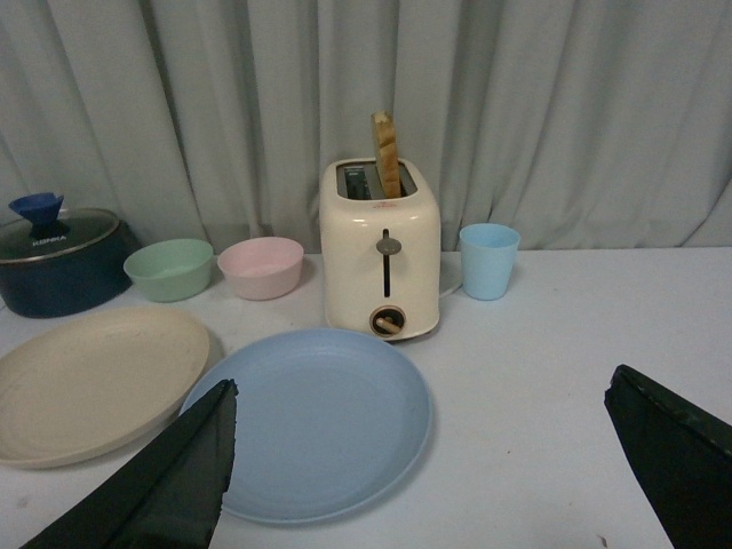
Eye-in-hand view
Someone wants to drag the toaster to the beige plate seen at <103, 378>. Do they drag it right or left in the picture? left
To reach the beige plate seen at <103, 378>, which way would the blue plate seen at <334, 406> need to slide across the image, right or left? left
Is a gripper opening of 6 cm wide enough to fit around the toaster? no
